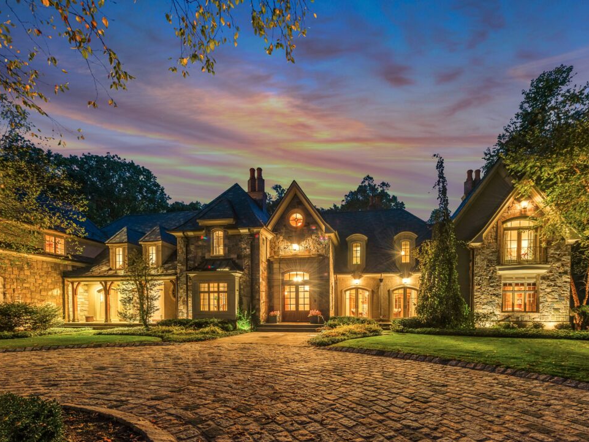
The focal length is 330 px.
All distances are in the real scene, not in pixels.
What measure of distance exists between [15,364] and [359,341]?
11550mm

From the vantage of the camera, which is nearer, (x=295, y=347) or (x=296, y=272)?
(x=295, y=347)

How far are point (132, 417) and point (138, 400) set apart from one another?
1261mm

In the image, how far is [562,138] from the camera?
12.5m

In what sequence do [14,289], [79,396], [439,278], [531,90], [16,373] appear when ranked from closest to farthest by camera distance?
[79,396]
[16,373]
[439,278]
[14,289]
[531,90]

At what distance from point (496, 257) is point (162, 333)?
18.2 meters

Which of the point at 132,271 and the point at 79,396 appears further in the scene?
the point at 132,271

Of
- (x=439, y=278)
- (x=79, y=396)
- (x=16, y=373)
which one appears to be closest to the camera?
(x=79, y=396)

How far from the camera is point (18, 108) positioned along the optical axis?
269 inches

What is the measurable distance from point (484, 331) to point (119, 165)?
144 feet

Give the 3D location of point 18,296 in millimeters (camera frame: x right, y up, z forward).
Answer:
(-16739, -4595, 20720)

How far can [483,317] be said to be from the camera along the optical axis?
17979 mm

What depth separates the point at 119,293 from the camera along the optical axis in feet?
78.1

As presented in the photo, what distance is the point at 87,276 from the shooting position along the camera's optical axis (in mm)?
23827

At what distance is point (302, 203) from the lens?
2198cm

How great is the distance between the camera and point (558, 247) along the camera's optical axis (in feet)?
57.7

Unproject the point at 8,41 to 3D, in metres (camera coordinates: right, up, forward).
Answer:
(-4.76, 2.98, 5.69)

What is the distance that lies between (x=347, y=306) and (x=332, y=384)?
1563cm

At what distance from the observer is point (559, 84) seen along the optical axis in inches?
840

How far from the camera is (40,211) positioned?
12.4 meters

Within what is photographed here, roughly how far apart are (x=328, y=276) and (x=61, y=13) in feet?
59.5

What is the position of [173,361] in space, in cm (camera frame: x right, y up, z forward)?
(-368, -430, 1028)

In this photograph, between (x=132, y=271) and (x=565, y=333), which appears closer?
(x=565, y=333)
